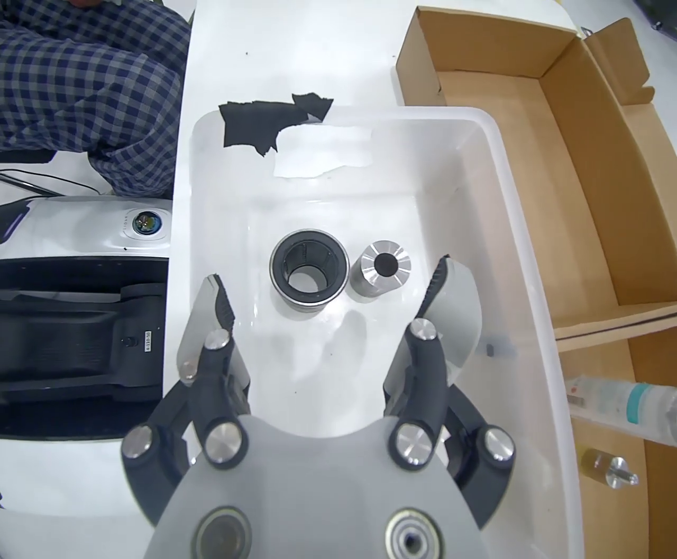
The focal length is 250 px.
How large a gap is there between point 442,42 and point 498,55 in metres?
0.078

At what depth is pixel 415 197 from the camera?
24.8 centimetres

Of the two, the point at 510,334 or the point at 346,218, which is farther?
the point at 346,218

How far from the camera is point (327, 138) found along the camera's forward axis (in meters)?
0.171

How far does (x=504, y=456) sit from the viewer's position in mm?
66

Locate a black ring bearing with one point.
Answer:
(309,275)

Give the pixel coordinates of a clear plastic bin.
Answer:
(534,297)

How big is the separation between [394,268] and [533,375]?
10.5 cm

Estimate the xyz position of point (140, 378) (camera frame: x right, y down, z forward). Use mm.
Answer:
(-369, 218, 488)

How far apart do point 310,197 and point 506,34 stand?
0.940ft

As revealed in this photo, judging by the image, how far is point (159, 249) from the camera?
0.450m

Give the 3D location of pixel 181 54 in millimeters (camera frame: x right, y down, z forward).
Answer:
(-242, -357, 401)

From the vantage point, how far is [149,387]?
49.5 cm

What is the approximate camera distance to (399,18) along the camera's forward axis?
31.4 centimetres

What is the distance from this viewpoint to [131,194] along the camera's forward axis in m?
0.455

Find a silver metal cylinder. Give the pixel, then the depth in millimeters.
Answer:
(381, 273), 184 millimeters

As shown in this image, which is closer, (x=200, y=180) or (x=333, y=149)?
(x=200, y=180)

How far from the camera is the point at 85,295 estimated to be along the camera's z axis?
540mm

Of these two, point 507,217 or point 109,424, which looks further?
point 109,424

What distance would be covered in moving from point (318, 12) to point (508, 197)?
1.138ft
